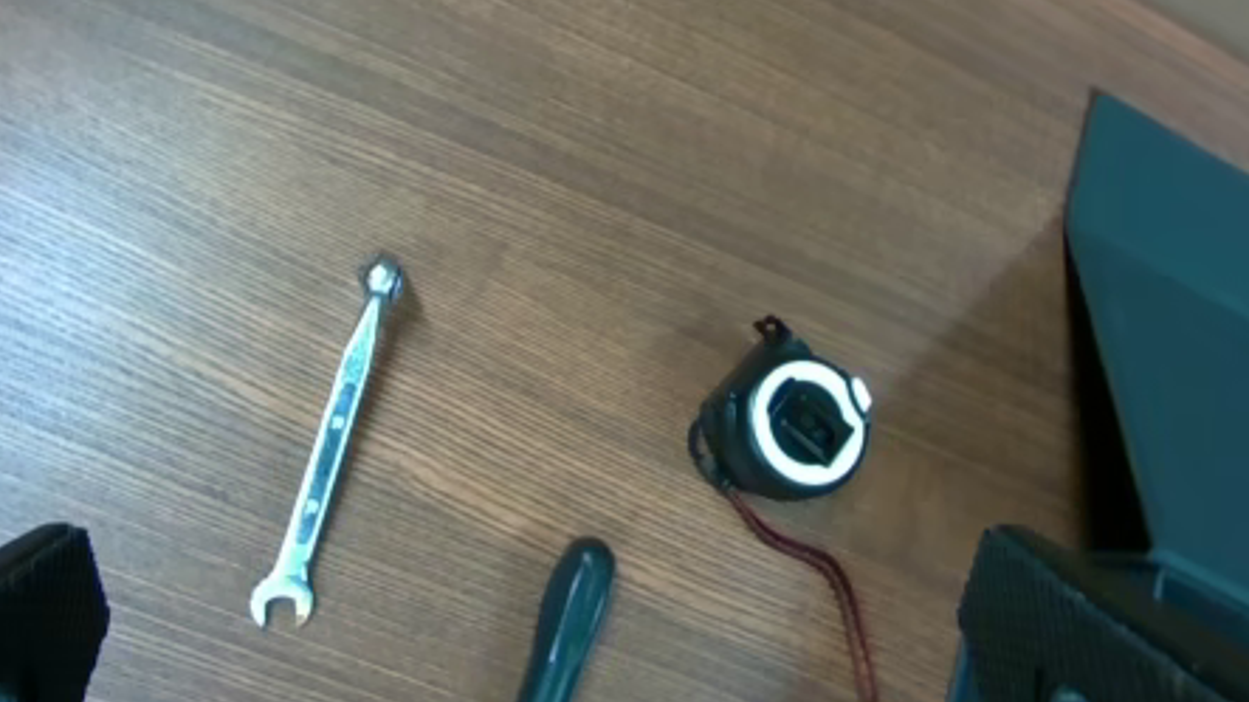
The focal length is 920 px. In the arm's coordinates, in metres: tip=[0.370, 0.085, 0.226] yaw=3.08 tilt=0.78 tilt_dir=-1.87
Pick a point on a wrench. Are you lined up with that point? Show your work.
Wrench: pixel (286, 585)
Spot straight below the gripper: (378, 537)
Error right in the image ≈ -0.030 m
Error up in the image ≈ -0.015 m
Image right, in the arm's axes = (cos(yaw), sin(yaw)) = (cos(3.08), sin(3.08)) = (-0.998, 0.062)
Image up, in the arm's axes = (-sin(yaw), cos(yaw)) = (-0.062, -0.998)
Move = error right * image right + error up * image up = -0.030 * (-0.998, 0.062) + (-0.015) * (-0.062, -0.998) = (0.031, 0.013) m
Target = tip + move = (0.370, 0.085) + (0.031, 0.013) = (0.401, 0.098) m
Distance to move = sqrt(0.031^2 + 0.013^2) = 0.034 m
Lined up (within 0.02 m)? 0.034 >= 0.02, so no
